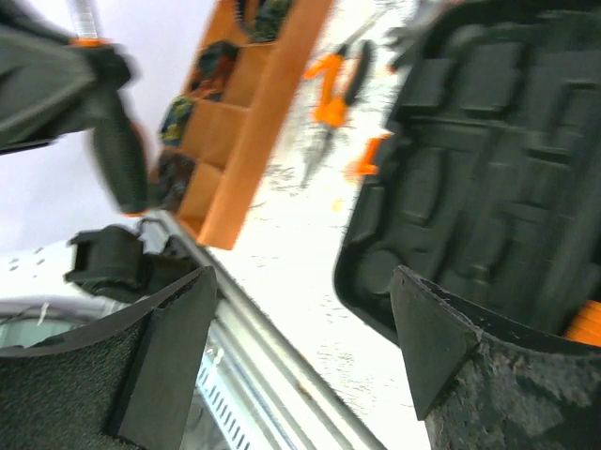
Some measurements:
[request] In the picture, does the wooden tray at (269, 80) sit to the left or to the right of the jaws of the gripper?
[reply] left
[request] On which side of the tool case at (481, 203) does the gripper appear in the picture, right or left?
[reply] left
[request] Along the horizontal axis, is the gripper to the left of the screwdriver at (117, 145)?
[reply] no
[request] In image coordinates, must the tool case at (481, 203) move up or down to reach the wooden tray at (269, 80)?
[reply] up
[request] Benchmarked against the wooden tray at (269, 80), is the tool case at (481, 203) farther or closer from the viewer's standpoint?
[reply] closer
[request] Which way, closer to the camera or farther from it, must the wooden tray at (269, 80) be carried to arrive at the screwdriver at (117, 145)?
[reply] closer
